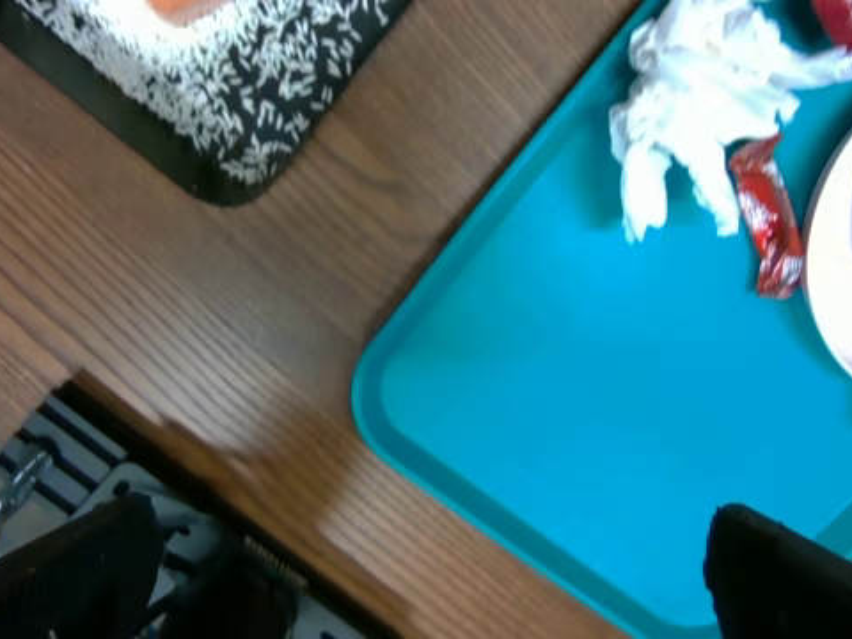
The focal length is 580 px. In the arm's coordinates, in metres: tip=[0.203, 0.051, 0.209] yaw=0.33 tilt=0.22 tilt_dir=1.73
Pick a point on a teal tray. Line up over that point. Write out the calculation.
Teal tray: at (597, 396)
Going straight down, the gripper lands at: (417, 291)
Gap right in the picture: about 0.100 m
Gap up in the picture: about -0.061 m
Picture right, in the arm's axes = (cos(yaw), sin(yaw)) = (cos(0.33), sin(0.33)) = (0.946, 0.324)
Picture up, in the arm's axes = (-sin(yaw), cos(yaw)) = (-0.324, 0.946)
Move = gap right * picture right + gap up * picture up = 0.100 * (0.946, 0.324) + (-0.061) * (-0.324, 0.946) = (0.114, -0.025) m
Target = tip + move = (0.203, 0.051) + (0.114, -0.025) = (0.317, 0.026) m
Length of the move = sqrt(0.114^2 + (-0.025)^2) = 0.117 m
Lined up already (within 0.02 m)? 0.117 >= 0.02, so no
